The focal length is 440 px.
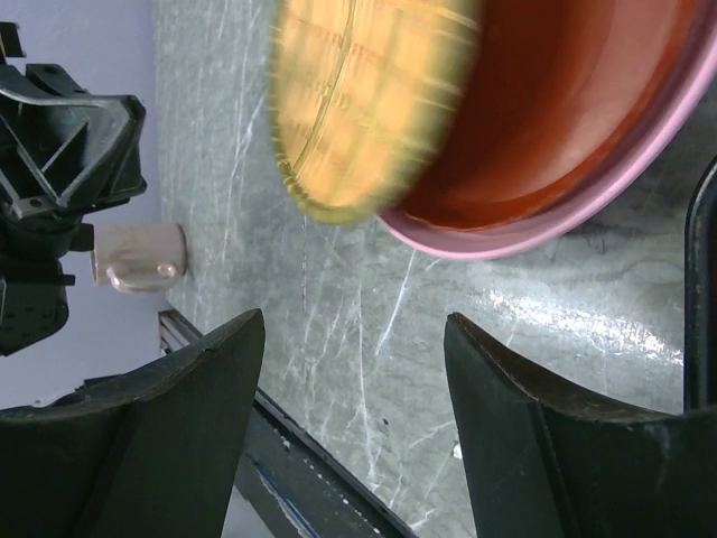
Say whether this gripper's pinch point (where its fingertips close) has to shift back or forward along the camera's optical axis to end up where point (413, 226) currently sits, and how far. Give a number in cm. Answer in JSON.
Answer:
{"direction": "forward", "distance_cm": 6.8}

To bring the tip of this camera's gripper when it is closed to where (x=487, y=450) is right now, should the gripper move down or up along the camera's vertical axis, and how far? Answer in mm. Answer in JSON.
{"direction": "down", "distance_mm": 20}

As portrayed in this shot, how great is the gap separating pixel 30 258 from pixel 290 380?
9.07 inches

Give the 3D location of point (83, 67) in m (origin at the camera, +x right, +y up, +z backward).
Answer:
(-0.444, 0.311, -0.681)

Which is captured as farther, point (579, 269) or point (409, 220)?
point (409, 220)

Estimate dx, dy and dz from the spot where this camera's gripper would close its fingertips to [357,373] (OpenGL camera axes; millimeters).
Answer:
(-1, -57, -163)

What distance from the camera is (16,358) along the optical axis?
68.9cm

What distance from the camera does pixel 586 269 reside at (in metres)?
0.176

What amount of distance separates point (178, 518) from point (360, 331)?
0.223 metres

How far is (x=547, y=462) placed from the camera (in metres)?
0.061

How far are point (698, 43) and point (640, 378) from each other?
0.113m

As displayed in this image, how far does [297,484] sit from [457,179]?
1.067 ft

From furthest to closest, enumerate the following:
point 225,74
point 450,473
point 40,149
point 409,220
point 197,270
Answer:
point 197,270
point 225,74
point 40,149
point 450,473
point 409,220

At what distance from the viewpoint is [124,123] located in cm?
23.7

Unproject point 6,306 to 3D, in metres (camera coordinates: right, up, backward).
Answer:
(-0.280, -0.031, -0.337)

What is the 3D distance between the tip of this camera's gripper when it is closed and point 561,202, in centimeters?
8.9

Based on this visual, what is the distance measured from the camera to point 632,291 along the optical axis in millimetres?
163

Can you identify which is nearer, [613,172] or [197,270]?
[613,172]

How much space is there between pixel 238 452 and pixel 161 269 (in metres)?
0.565

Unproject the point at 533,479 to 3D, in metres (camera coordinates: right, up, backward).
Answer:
(0.026, -0.033, -0.067)

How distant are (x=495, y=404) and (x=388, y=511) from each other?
0.256 m

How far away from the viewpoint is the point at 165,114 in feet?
2.221

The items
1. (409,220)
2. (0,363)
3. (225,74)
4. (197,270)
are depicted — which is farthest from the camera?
(0,363)

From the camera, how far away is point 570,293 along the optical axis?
182 millimetres

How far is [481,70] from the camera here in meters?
0.202

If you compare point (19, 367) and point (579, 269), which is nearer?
point (579, 269)

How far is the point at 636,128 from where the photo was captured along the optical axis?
14.5 cm
